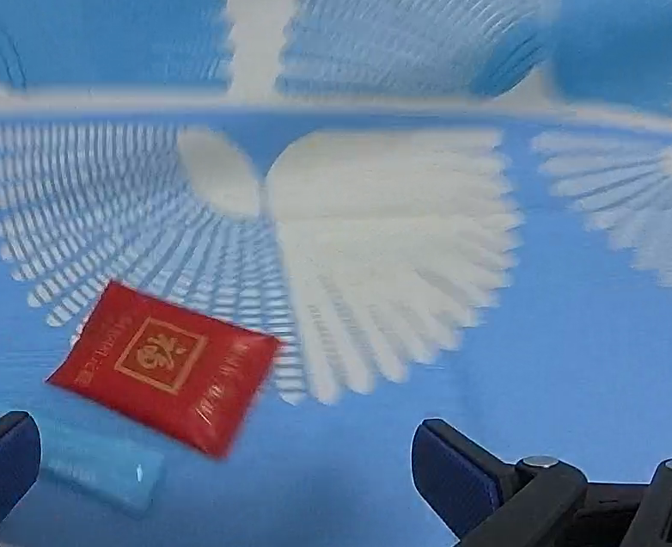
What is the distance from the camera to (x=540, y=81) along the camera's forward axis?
0.34 meters

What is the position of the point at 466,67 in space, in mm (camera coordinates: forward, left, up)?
(329, -72, 109)

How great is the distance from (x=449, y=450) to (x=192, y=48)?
0.815 ft

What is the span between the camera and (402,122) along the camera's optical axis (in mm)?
329

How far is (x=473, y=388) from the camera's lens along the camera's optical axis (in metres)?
0.26

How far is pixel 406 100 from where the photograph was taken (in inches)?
12.87

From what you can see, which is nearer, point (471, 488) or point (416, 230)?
point (471, 488)

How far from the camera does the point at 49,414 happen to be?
0.743 ft

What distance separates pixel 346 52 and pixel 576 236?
0.15m

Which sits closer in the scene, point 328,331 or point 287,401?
point 287,401

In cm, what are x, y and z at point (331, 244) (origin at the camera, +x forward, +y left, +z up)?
(29.8, 0.2, 1.3)

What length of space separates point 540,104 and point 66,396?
0.946ft

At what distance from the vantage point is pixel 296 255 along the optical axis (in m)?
0.29

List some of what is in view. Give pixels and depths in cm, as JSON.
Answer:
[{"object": "red packet", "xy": [167, 353], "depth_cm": 25.0}]

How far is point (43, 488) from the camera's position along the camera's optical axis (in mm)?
206

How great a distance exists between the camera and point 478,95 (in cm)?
33.6

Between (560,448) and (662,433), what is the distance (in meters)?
0.05

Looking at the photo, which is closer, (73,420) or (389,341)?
(73,420)
